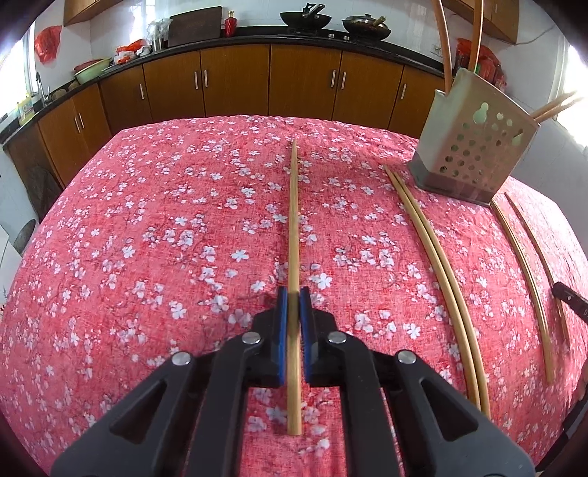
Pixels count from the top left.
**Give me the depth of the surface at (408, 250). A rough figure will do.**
Looks like 6in.

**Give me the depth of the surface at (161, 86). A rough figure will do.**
Looks like 36in.

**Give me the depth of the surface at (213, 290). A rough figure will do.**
Looks like 5in.

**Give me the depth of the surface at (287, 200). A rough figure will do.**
Looks like 7in.

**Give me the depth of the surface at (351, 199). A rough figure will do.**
Looks like 7in.

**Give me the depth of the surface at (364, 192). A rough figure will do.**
Looks like 8in.

